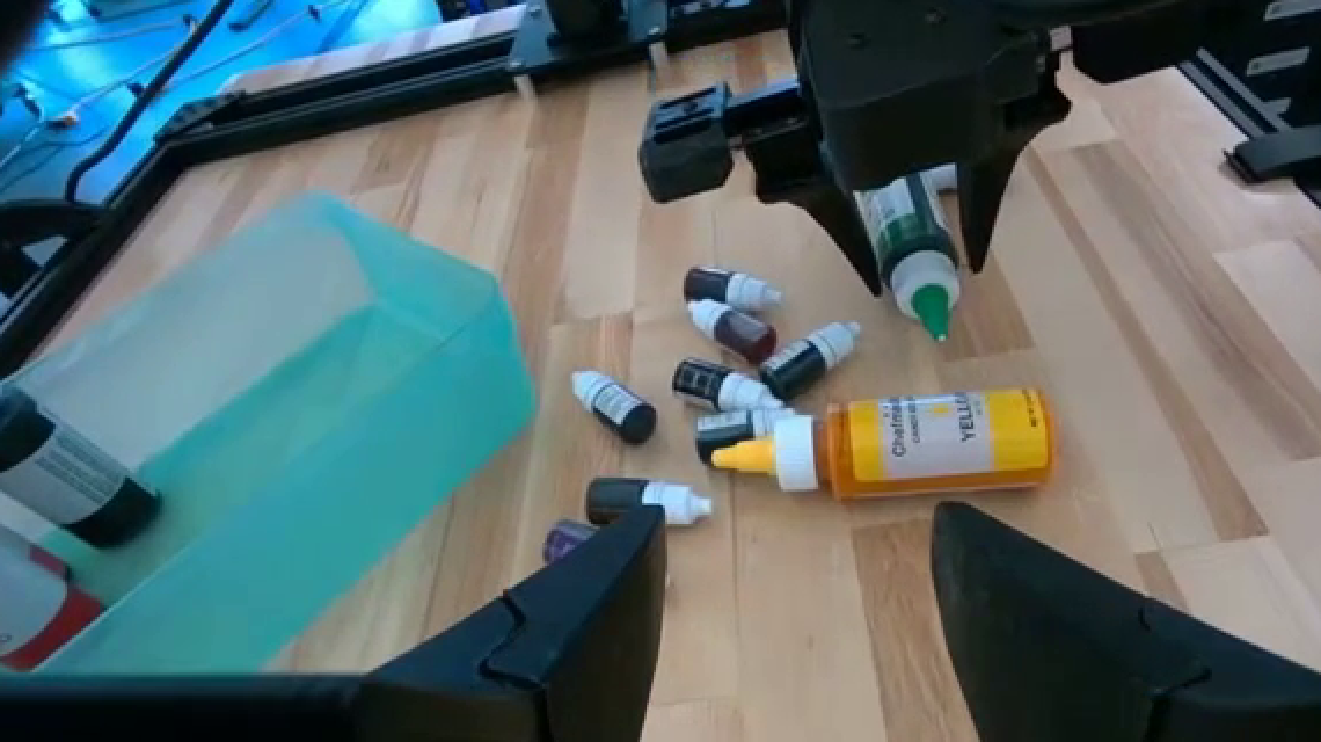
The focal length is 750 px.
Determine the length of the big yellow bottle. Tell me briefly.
In real life, the big yellow bottle is about 120 mm long.
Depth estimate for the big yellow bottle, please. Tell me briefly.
The z-distance from the camera to the big yellow bottle is 253 mm.
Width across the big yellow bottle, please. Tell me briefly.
The breadth of the big yellow bottle is about 34 mm.
